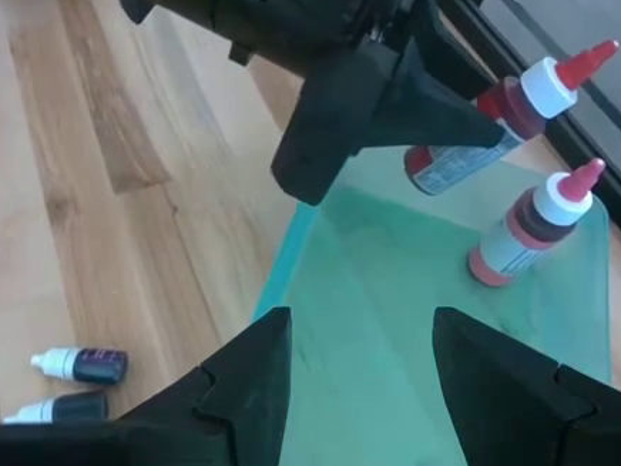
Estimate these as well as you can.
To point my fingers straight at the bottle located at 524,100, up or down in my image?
up
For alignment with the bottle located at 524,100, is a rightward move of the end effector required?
yes
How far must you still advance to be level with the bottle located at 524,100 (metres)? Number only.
0.143
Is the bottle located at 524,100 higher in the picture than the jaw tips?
yes
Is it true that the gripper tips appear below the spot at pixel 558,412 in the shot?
no
